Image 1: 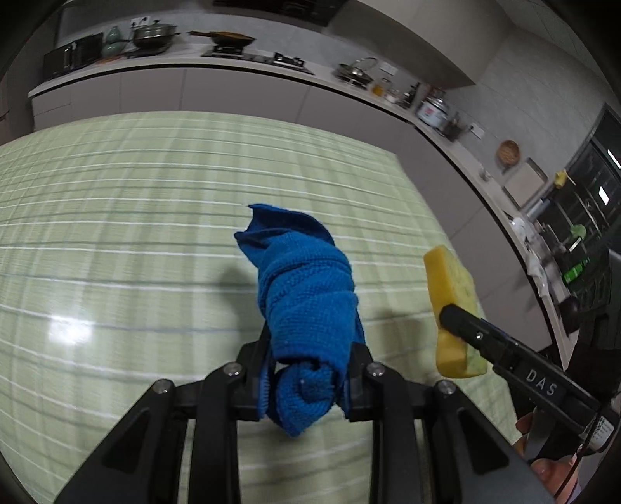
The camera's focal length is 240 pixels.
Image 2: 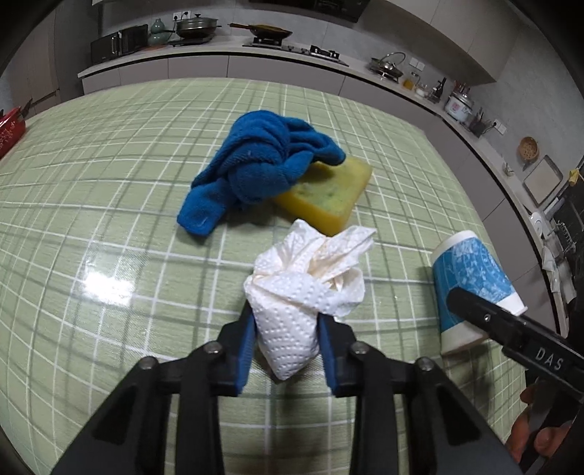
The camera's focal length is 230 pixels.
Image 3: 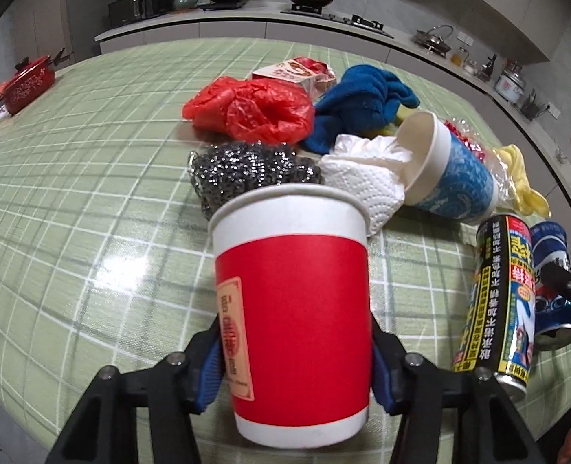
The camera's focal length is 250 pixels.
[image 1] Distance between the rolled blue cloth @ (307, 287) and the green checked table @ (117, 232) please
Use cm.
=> 20.2
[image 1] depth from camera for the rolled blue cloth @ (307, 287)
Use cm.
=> 9.3
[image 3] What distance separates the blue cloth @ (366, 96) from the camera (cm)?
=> 17.7
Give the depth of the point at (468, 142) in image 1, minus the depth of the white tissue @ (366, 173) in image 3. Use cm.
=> 135.3
